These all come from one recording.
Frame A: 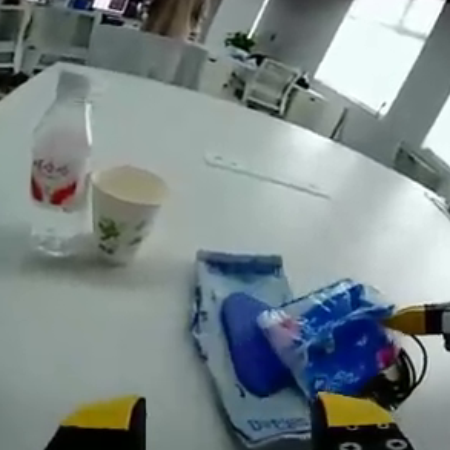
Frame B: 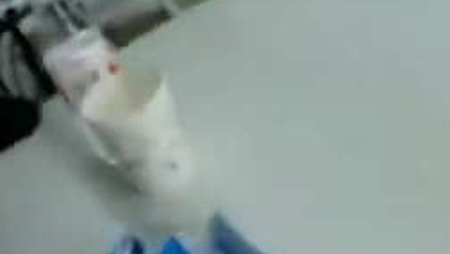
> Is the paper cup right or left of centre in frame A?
left
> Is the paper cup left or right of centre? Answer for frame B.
left
